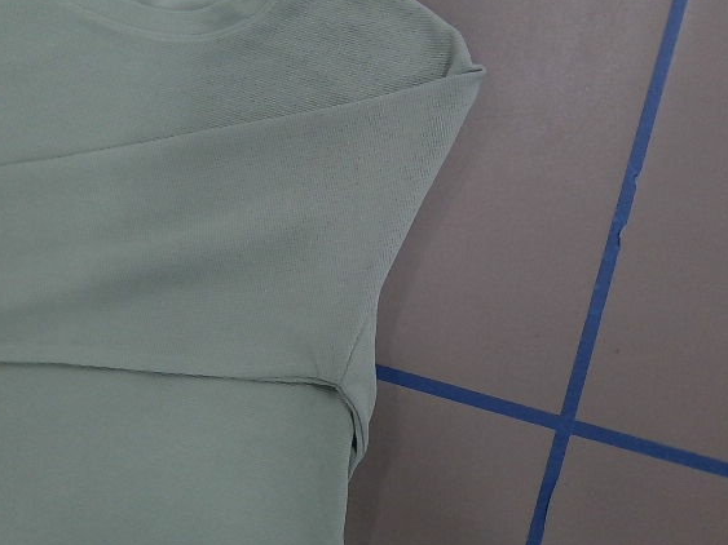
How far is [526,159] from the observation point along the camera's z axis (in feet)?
1.335

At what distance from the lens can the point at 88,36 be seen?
413mm

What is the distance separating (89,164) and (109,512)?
0.231m

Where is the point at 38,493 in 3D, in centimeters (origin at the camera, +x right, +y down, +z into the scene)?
(-21.4, 14.6, 40.2)

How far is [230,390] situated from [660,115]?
34.7cm

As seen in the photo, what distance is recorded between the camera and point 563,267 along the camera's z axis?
40.3 cm

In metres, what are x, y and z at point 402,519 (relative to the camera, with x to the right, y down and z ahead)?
(0.026, 0.164, 0.399)

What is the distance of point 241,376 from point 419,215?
0.161 metres

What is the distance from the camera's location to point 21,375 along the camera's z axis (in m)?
0.403

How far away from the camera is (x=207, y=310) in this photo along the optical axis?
0.400m

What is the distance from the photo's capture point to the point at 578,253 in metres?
0.404

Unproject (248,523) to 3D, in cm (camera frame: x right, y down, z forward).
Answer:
(-7.5, 16.4, 39.7)

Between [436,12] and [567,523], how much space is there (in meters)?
0.359

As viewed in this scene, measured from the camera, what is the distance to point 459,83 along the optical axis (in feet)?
1.297

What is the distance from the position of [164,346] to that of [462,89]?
10.28 inches

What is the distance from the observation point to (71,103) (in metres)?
0.411

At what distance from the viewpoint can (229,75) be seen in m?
0.411

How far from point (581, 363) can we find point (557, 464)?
6.9 centimetres
